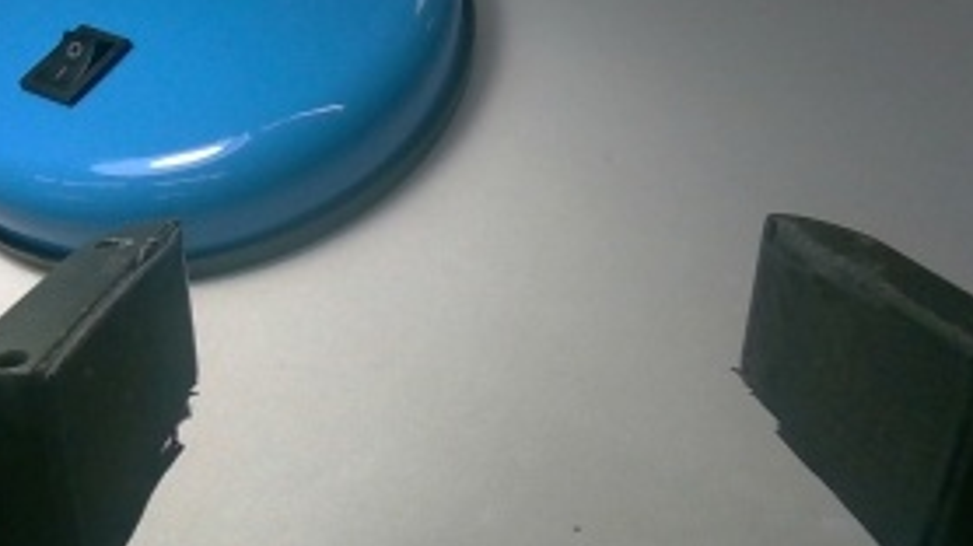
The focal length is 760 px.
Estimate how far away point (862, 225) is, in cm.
15.7
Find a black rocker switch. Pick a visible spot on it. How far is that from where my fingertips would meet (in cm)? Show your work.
Where the fingertips would meet: at (475, 313), depth ~ 11.2 cm
Black rocker switch: at (75, 64), depth ~ 16.6 cm
Forward = object depth - fingertip depth = 16.6 - 11.2 = 5.4 cm
Right of the fingertips ~ -8.3 cm
Down from the fingertips ~ -5.1 cm
Total distance = sqrt(forward**2 + right**2 + down**2) = sqrt(5.4**2 + (-8.3)**2 + (-5.1)**2) = 11.1 cm
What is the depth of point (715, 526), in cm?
12.7
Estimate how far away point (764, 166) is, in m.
0.167
